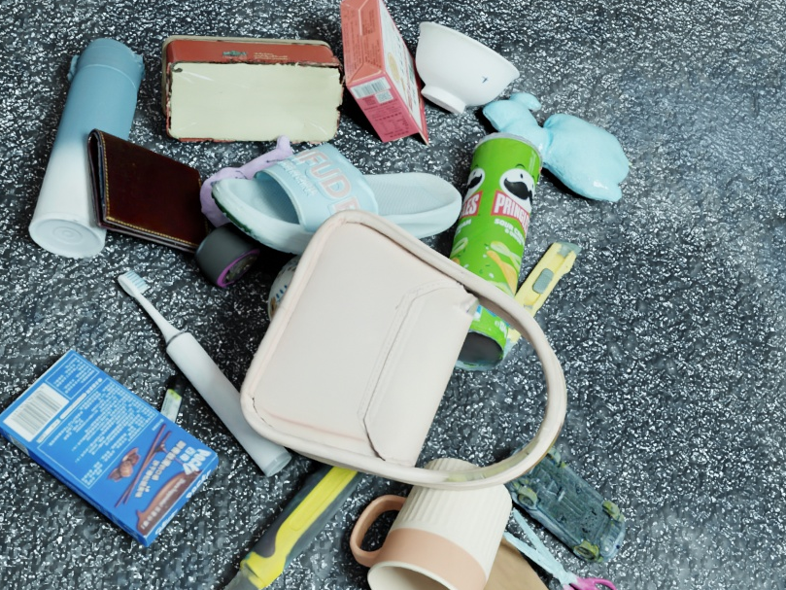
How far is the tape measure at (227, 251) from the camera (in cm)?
79.8
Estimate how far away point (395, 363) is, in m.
0.641
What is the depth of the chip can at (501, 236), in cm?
85.2
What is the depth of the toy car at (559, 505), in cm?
76.3
